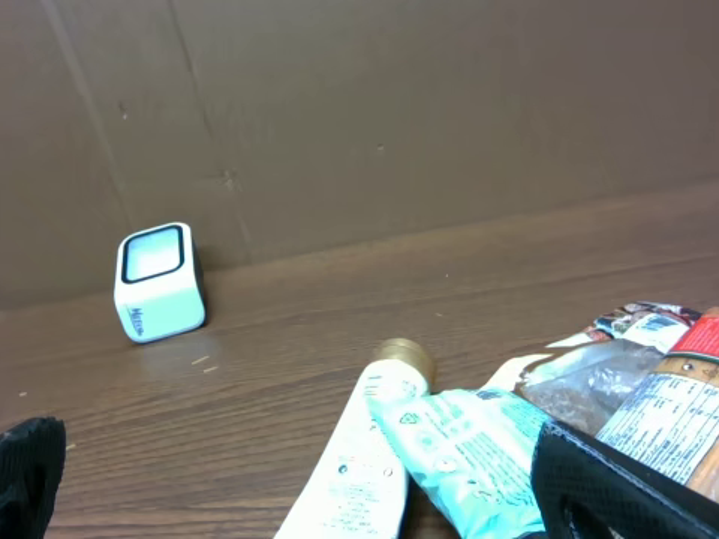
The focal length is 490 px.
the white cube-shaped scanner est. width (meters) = 0.096
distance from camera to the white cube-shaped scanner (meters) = 0.516
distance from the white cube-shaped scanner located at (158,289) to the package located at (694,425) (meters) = 0.445
